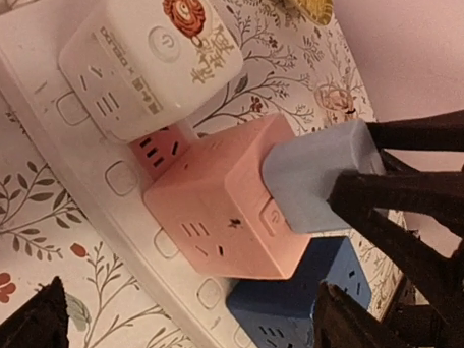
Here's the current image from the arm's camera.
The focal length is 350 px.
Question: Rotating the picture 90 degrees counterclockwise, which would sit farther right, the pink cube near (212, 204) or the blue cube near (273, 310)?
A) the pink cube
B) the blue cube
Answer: B

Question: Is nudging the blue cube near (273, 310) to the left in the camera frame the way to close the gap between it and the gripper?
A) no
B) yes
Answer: B

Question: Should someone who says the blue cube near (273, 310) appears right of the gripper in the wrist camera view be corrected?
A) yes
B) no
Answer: B

